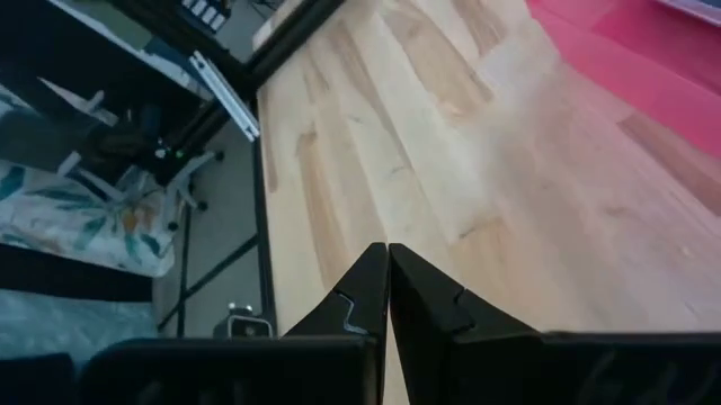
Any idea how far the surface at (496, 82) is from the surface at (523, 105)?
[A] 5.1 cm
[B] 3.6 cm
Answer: B
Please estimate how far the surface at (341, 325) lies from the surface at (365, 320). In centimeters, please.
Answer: 0.4 cm
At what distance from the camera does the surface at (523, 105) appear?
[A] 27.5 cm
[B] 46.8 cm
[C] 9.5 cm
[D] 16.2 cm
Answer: A
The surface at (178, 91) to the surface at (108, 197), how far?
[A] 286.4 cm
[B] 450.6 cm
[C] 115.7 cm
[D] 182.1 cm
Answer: C
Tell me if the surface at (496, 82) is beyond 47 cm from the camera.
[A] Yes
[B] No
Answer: B
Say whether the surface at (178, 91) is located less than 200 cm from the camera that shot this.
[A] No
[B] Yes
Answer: A
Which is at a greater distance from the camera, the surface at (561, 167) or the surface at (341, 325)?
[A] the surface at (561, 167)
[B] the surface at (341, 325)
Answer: A
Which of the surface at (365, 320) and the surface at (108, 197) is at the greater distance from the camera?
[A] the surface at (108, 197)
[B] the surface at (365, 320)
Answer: A
